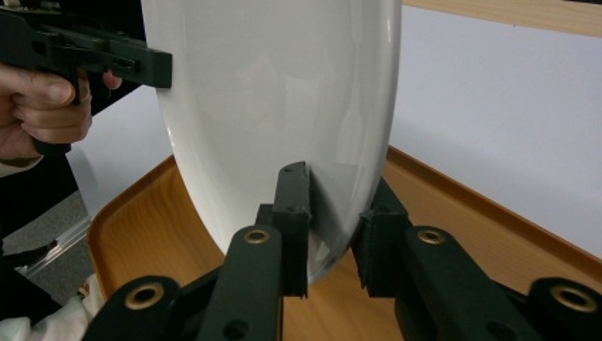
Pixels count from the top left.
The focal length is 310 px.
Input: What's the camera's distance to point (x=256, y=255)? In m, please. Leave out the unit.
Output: 0.064
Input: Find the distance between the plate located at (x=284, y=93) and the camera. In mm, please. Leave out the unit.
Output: 121
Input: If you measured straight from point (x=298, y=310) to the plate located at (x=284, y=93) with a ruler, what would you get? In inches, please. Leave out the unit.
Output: 6.4
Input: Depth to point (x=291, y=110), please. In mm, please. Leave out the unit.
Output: 118
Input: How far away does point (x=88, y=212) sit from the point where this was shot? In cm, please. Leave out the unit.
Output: 35.6
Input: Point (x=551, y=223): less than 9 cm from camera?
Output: no
